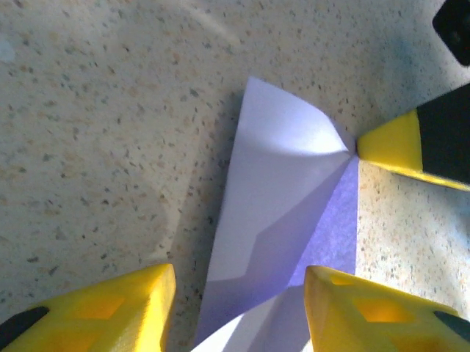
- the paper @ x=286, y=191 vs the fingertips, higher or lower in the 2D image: higher
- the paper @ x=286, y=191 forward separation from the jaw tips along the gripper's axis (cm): 6.6
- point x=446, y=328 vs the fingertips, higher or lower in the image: lower
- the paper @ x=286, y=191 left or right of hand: right
